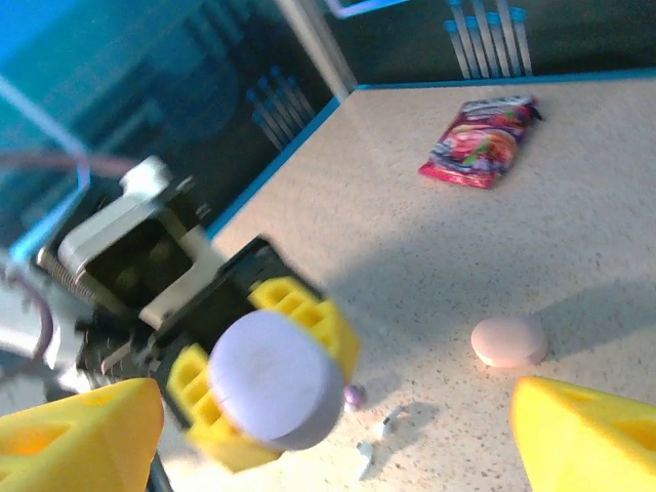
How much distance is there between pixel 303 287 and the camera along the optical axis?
0.19 metres

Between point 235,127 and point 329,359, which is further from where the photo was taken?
point 235,127

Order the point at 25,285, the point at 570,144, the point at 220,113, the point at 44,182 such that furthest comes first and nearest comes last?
the point at 220,113, the point at 44,182, the point at 570,144, the point at 25,285

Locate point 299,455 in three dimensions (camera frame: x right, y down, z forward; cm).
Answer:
(-2.9, 20.3, 39.5)

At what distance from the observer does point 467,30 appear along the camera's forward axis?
0.62 m

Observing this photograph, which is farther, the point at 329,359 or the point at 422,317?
the point at 422,317

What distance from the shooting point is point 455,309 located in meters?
0.41

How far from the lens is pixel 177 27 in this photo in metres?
0.70

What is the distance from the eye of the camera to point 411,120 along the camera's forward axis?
2.232ft

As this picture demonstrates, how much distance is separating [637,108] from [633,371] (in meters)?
0.32

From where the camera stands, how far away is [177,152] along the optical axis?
0.76 metres

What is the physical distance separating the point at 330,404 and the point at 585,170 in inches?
16.80

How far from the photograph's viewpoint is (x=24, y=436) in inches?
2.81

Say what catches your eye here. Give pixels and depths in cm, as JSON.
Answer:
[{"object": "closed pale pink case", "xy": [509, 341], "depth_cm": 33.2}]

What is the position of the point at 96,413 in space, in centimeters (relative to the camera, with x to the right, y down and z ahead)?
(-4.3, 3.0, 7.3)

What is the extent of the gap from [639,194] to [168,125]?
2.354 ft

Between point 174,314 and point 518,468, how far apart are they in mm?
272

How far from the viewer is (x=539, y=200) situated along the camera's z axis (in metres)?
0.44
